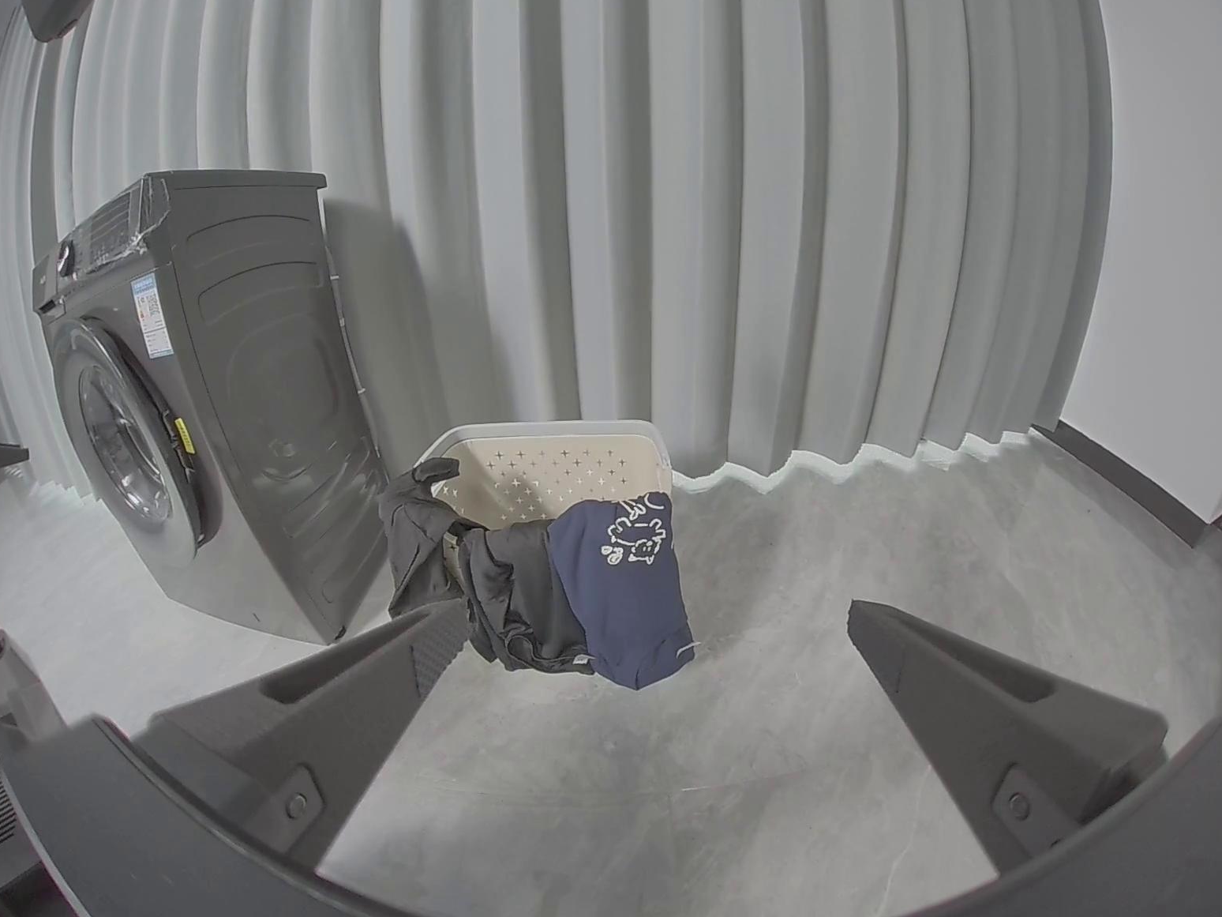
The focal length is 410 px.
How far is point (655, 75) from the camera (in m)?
0.77
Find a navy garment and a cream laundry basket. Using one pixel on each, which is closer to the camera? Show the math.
Navy garment: pixel (609, 549), depth ≈ 44.9 cm
Cream laundry basket: pixel (524, 469), depth ≈ 72.5 cm
Comparison: 44.9 < 72.5
Answer: navy garment
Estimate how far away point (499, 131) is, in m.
0.76
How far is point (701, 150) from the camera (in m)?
0.79
